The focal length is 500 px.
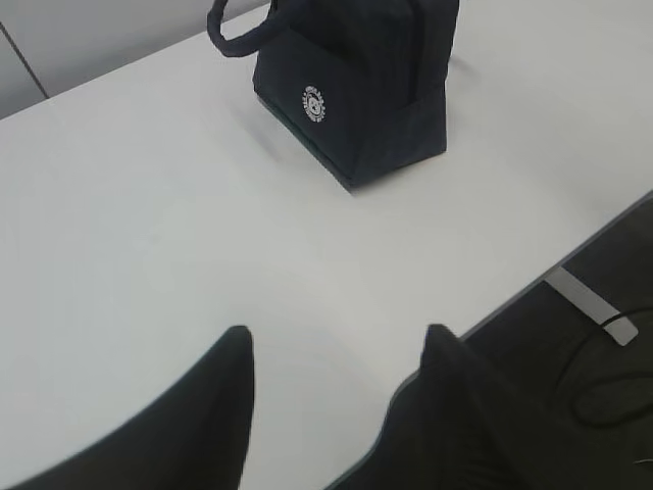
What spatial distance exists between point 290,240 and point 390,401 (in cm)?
16.4

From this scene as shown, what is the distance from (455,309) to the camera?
38.8cm

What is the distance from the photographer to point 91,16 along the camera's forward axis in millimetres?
650

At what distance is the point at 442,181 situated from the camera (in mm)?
470

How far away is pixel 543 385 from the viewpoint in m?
1.000

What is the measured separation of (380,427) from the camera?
0.340 m

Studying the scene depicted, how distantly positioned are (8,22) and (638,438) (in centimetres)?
118.5

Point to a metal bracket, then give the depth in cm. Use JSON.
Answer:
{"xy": [592, 304], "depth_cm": 108.1}

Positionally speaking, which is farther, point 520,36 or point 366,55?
point 520,36

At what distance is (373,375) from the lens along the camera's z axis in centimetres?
36.2

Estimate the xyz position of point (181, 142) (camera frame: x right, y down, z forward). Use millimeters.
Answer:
(-156, -92, 540)

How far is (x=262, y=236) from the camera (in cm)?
44.9

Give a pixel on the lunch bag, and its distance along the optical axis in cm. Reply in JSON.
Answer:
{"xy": [357, 83], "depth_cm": 38.7}

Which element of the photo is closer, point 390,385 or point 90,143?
point 390,385

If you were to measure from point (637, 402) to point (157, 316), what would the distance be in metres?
0.956

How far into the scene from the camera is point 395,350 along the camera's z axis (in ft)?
1.220

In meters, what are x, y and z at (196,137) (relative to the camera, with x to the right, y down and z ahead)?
(-0.141, -0.098, 0.542)

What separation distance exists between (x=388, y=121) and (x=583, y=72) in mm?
275
